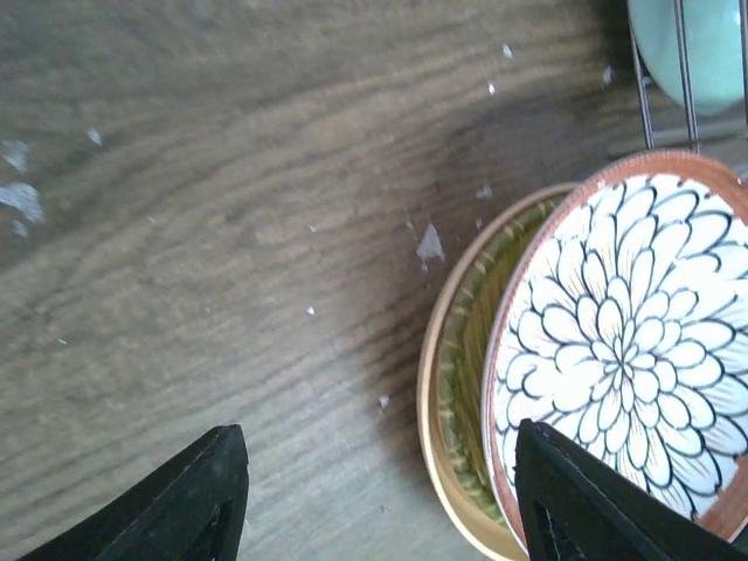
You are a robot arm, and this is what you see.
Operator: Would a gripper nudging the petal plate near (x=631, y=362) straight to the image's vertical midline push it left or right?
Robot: Left.
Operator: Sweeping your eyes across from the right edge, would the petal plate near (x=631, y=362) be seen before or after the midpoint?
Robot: Before.
